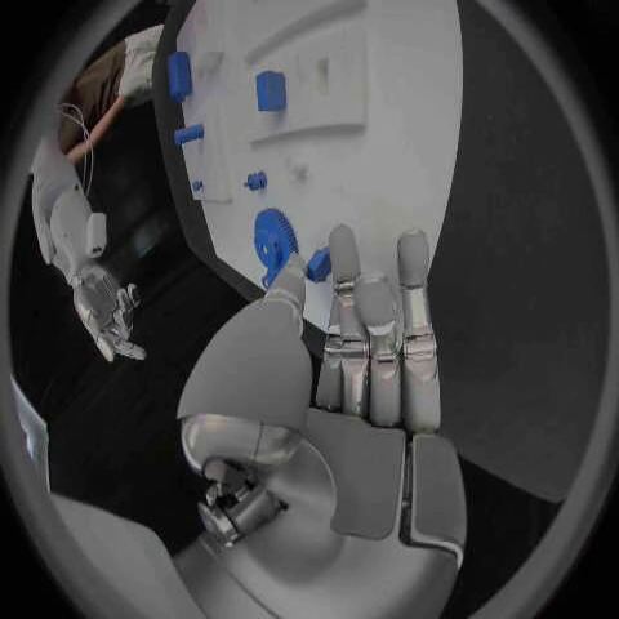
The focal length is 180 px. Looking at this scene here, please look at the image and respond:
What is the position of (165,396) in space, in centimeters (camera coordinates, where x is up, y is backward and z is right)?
(-30.8, -57.9, -65.9)

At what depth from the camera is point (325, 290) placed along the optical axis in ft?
0.567

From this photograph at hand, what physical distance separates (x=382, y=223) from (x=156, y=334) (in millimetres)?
1228

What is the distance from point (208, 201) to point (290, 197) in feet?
0.695

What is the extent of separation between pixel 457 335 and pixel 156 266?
147.9 cm

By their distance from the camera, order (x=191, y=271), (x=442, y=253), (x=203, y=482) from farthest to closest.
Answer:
(x=191, y=271)
(x=203, y=482)
(x=442, y=253)

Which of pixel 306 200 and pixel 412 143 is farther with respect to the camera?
pixel 306 200

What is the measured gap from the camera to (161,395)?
58.0cm

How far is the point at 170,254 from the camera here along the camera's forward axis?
975 millimetres

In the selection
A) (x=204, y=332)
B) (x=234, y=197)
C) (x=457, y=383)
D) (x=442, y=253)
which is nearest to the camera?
(x=442, y=253)

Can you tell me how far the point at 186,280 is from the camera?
3.840ft

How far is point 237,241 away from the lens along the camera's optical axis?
249 millimetres

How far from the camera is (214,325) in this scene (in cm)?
85.0

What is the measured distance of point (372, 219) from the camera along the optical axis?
0.107 m

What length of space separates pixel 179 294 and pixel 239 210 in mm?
1206

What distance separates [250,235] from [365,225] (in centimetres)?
16.0

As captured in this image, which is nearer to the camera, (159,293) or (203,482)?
(203,482)

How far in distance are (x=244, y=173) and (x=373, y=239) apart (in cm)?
15.1

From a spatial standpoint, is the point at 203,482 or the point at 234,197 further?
the point at 203,482

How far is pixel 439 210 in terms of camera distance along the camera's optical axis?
77mm

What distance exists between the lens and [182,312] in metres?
0.928

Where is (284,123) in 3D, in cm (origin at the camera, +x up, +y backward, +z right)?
(10.9, -10.0, -2.1)

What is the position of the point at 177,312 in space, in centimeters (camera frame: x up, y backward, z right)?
(-1.2, -92.5, -87.2)
